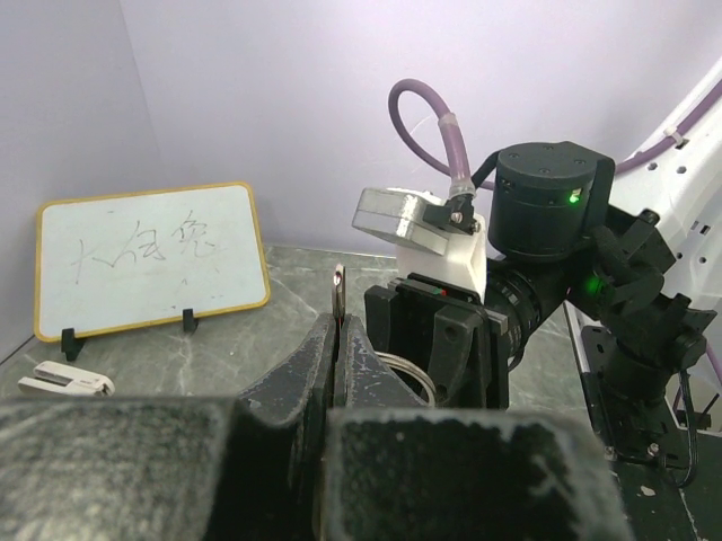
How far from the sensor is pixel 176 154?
805 mm

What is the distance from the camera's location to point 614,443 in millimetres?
446

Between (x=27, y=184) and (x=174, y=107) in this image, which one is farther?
(x=174, y=107)

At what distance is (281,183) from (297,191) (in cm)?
3.1

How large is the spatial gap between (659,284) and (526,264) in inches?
4.13

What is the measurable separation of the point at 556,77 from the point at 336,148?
0.341 meters

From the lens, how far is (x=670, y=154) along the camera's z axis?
1.016ft

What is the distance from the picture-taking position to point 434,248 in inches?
9.14

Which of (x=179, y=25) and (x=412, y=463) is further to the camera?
(x=179, y=25)

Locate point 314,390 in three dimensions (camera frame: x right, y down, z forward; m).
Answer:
(-0.009, 0.022, 0.085)

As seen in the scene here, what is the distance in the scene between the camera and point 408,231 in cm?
21.8

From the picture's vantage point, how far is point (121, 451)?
3.4 cm

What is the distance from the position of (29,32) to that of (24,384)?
0.443 meters

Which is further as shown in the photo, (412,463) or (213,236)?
(213,236)

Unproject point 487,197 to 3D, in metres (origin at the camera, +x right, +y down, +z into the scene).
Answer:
(0.208, -0.124, 0.718)

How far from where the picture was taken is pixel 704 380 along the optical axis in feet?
1.703

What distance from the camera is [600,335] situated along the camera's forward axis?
57.4 centimetres

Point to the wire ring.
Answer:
(404, 366)
